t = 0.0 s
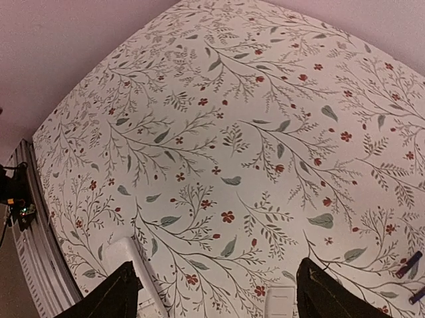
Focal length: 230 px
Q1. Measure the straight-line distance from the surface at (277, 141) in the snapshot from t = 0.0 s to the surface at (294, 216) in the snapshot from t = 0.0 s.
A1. ~10.9 cm.

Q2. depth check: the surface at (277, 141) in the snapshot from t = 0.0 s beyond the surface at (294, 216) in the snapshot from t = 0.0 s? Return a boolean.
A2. True

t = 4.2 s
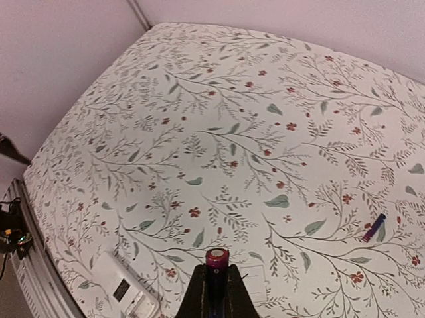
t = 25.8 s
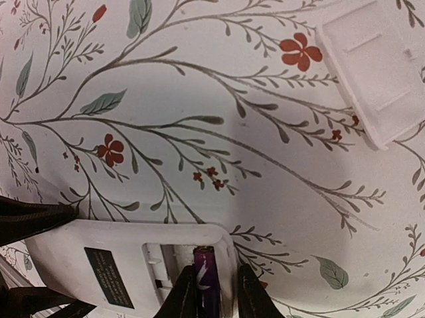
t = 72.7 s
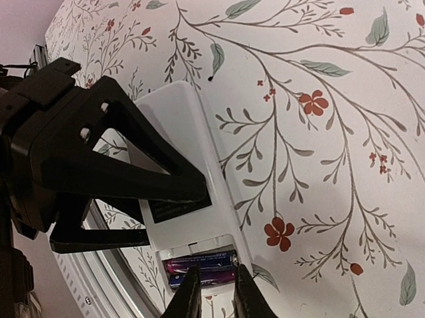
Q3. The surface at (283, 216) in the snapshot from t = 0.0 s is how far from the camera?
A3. ~26.7 cm.

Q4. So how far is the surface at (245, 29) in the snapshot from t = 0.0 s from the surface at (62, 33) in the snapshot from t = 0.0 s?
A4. ~48.9 cm.

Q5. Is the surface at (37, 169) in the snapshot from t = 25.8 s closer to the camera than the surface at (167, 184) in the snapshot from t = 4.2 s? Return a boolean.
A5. True

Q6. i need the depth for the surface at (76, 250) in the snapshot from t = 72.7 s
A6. ~11.0 cm.

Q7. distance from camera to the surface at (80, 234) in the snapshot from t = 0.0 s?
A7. ~33.7 cm.

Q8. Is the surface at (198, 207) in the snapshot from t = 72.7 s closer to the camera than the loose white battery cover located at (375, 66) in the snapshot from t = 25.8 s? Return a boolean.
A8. False

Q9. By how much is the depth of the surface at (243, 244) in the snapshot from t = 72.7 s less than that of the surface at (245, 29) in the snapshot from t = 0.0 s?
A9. 31.9 cm.

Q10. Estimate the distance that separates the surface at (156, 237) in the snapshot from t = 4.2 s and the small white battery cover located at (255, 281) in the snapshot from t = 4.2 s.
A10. ~16.0 cm.

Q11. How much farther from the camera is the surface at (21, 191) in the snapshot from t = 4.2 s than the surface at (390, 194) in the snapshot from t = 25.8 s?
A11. 44.0 cm.

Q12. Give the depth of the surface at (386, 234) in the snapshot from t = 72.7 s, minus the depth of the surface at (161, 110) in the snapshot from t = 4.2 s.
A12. -36.6 cm.

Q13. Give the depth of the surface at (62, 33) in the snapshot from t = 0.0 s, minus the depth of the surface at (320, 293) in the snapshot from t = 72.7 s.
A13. 36.2 cm.

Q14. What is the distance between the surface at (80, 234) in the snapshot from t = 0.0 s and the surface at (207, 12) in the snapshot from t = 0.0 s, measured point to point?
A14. ~58.6 cm.

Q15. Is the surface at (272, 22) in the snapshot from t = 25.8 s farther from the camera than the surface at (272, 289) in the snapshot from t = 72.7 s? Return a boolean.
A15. False

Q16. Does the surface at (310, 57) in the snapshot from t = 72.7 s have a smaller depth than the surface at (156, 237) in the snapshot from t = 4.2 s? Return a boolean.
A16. True

